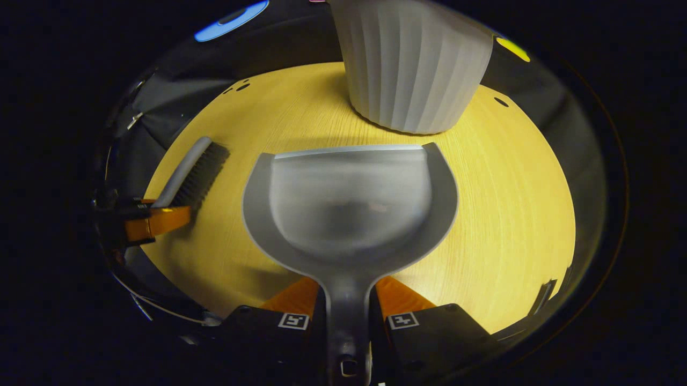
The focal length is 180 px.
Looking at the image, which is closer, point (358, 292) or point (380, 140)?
point (358, 292)

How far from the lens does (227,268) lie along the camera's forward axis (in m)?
0.165

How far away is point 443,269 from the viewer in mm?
143

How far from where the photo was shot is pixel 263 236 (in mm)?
138

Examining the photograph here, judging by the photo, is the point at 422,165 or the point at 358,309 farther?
the point at 422,165

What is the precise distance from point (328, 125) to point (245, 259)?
241 mm

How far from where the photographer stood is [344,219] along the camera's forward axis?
0.550ft

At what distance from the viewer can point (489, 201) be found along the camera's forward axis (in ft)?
0.537

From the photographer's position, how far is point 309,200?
0.178m

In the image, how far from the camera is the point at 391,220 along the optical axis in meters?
0.161

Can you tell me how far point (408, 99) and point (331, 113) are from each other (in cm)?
14.2

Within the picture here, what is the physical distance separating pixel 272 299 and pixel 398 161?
0.186 meters

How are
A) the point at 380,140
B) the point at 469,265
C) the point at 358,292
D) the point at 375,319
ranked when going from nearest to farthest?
the point at 375,319, the point at 358,292, the point at 469,265, the point at 380,140

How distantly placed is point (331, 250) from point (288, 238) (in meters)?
0.045

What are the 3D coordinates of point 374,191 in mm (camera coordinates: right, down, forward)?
(31, -6, 174)

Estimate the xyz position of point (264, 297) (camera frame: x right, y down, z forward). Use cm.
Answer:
(-9.0, 12.9, 14.8)

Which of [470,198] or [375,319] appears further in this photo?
[470,198]

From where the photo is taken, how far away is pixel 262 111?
11.45 inches

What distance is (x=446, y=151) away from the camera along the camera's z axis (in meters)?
0.202

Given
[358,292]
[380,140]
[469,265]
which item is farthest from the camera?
[380,140]

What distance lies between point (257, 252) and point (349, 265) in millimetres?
109

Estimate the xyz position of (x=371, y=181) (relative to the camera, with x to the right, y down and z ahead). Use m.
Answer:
(0.028, -0.019, 0.178)

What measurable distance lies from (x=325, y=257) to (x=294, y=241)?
0.116 feet
